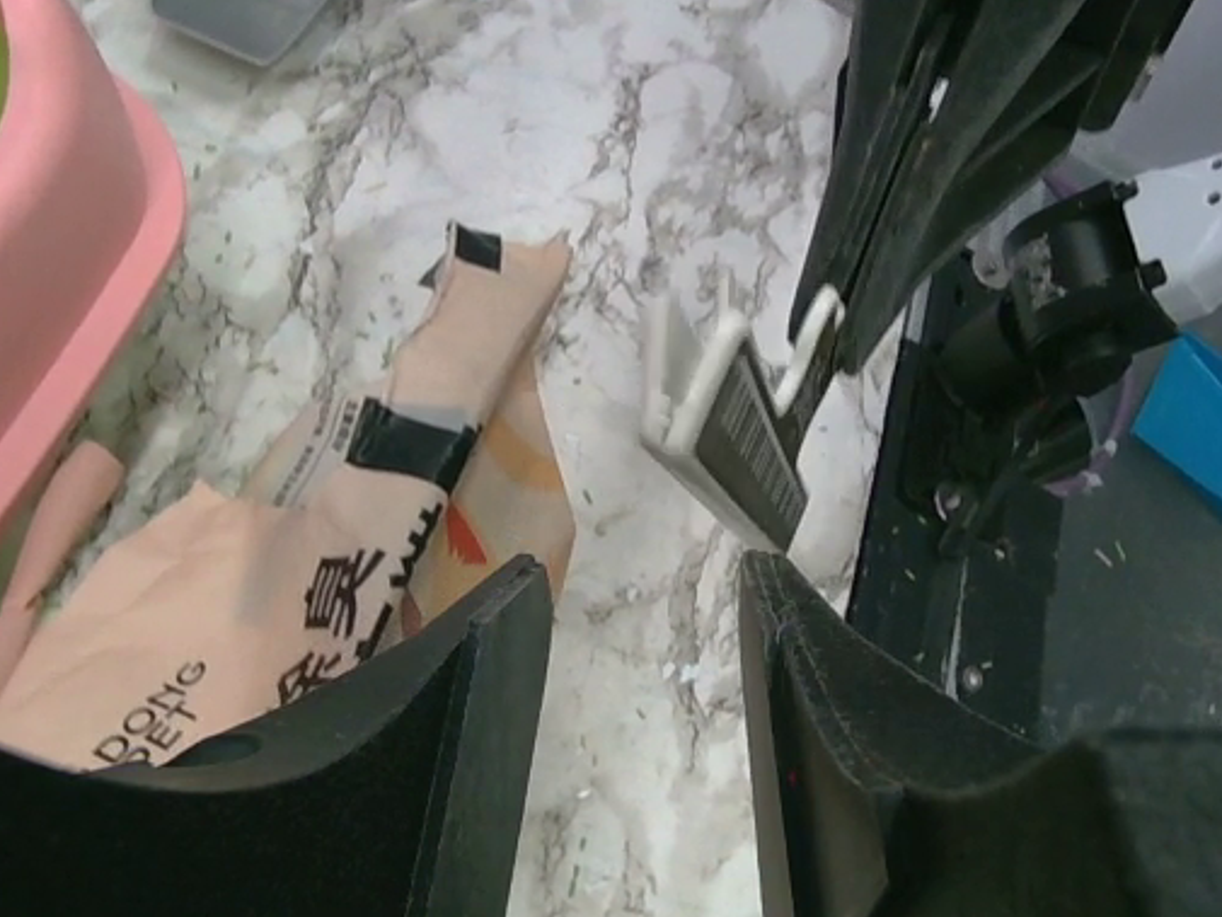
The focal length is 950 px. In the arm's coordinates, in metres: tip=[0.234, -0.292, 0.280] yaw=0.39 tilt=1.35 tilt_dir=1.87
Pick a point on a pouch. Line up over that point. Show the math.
Pouch: pixel (272, 613)
Going straight down, the gripper lands at: (393, 781)
Offset right in the picture: about -0.053 m
Offset up in the picture: about 0.022 m
Picture right, in the arm's axes = (cos(yaw), sin(yaw)) = (cos(0.39), sin(0.39)) = (0.925, 0.380)
Picture up, in the arm's axes = (-sin(yaw), cos(yaw)) = (-0.380, 0.925)
Move = offset right * picture right + offset up * picture up = -0.053 * (0.925, 0.380) + 0.022 * (-0.380, 0.925) = (-0.057, 0.000) m
Goal = tip + move = (0.234, -0.292) + (-0.057, 0.000) = (0.177, -0.292) m
Length of the move = sqrt((-0.057)^2 + 0.000^2) = 0.057 m
Lined up before moving (within 0.02 m)? 0.057 >= 0.02, so no
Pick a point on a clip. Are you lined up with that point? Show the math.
Clip: pixel (729, 431)
Going straight down, the gripper lands at: (393, 781)
Offset right in the picture: about 0.011 m
Offset up in the picture: about 0.022 m
Picture right, in the arm's axes = (cos(yaw), sin(yaw)) = (cos(0.39), sin(0.39)) = (0.925, 0.380)
Picture up, in the arm's axes = (-sin(yaw), cos(yaw)) = (-0.380, 0.925)
Move = offset right * picture right + offset up * picture up = 0.011 * (0.925, 0.380) + 0.022 * (-0.380, 0.925) = (0.002, 0.025) m
Goal = tip + move = (0.234, -0.292) + (0.002, 0.025) = (0.236, -0.267) m
Length of the move = sqrt(0.002^2 + 0.025^2) = 0.025 m
Lined up (within 0.02 m)? 0.025 >= 0.02, so no
